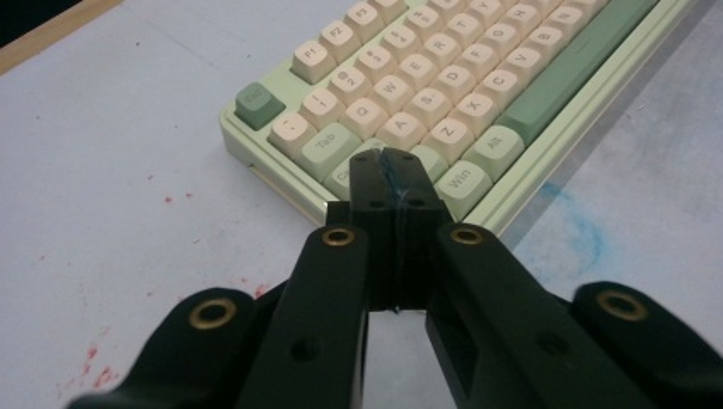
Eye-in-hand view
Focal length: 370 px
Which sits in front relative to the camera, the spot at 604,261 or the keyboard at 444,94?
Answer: The spot at 604,261 sits closer.
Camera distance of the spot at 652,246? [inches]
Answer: Close to 5.9 in.
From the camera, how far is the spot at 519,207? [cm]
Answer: Approximately 15.9 cm.
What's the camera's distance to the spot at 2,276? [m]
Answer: Estimated at 0.194 m.
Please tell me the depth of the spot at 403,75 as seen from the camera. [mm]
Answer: Roughly 182 mm.
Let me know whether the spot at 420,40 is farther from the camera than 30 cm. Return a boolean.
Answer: False
